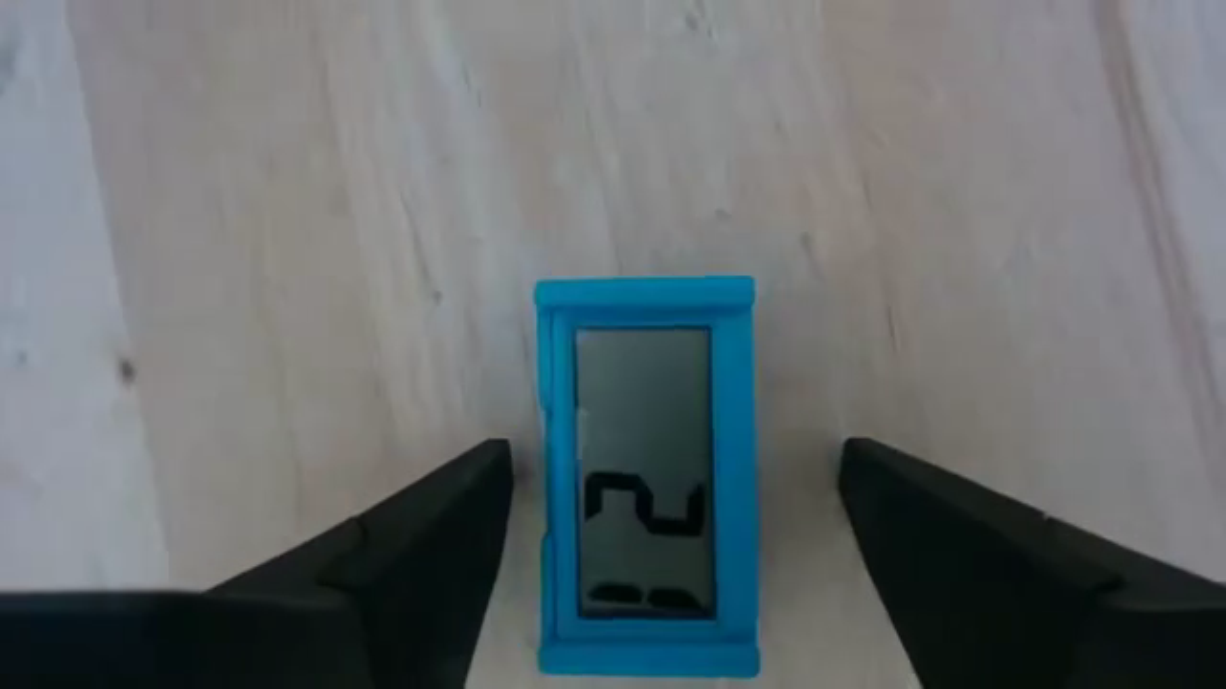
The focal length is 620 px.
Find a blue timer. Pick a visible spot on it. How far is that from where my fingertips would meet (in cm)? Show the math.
Where the fingertips would meet: pixel (675, 459), depth ~ 11.0 cm
Blue timer: pixel (646, 475), depth ~ 9.3 cm
Ahead = object depth - fingertip depth = 9.3 - 11.0 = -1.7 cm
Right of the fingertips ~ -0.6 cm
Down from the fingertips ~ 0.0 cm
Total distance = sqrt(ahead**2 + right**2 + down**2) = sqrt((-1.7)**2 + (-0.6)**2 + 0.0**2) = 1.8 cm
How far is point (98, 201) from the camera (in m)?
0.111
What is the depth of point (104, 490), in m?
0.109
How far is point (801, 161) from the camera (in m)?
0.106
